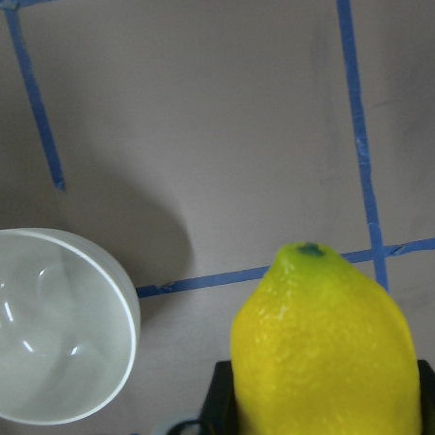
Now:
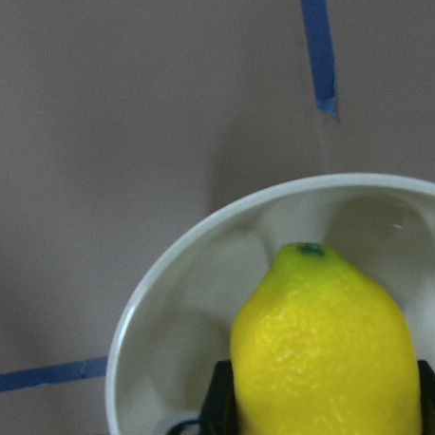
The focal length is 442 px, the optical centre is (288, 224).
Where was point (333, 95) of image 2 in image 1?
[61, 180]
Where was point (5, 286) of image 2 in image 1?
out of view
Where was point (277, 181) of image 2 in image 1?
[38, 223]
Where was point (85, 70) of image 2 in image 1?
out of view
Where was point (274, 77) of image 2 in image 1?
[30, 170]
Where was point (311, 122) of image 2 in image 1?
[52, 193]
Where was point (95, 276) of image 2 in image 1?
out of view
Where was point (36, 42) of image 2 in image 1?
out of view
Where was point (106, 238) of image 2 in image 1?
out of view
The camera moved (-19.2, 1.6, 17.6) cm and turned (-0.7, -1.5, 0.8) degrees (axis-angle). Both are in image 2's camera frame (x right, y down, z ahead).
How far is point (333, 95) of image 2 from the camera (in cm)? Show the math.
In image 1: (61, 180)
Lens distortion: small
Without the rotation = (61, 180) rotated by (0.7, 1.5, -0.8) degrees = (75, 178)
Shift in x = 75 - 333 = -258 px
Pixels from centre = 75 - 288 = -213 px
Depth = (focal length * move right - pixels from centre * move ahead) / shift = (442 * (-19.2) - (-213) * 17.6) / (-258) = (-8486.4 - (-3748.8)) / (-258) = -4737.6 / (-258) = 18.4 cm
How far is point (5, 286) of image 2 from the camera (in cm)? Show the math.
In image 1: out of view, so can't triangulate
Depth by eye ~ 20.7 cm
